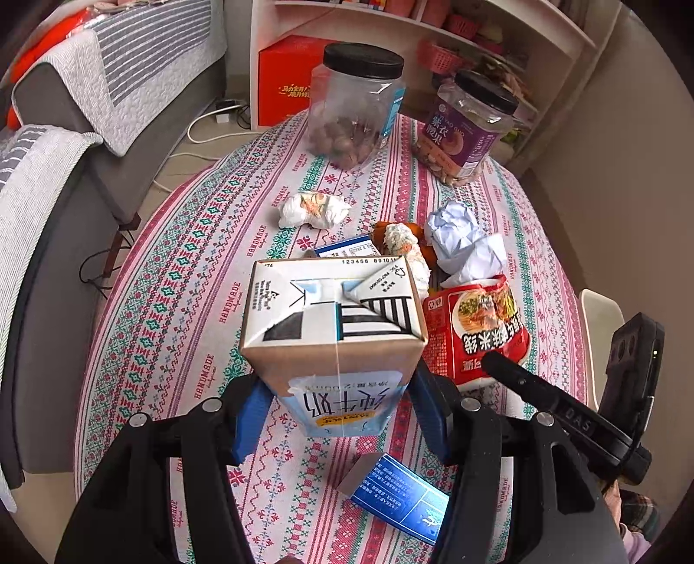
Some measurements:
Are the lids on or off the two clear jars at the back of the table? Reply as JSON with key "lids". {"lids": "on"}
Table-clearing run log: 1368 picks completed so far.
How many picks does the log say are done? The log says 1368 picks are done.
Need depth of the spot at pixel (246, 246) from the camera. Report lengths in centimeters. 25.9 cm
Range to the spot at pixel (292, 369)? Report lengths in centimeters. 7.8 cm
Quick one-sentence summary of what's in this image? A black gripper holds a carton over a table with a patterned cloth, with jars, crumpled paper, a red food packet and blue boxes around it.
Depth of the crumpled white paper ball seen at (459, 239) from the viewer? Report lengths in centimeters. 25.2 cm
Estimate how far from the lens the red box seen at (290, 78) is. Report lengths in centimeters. 62.1 cm
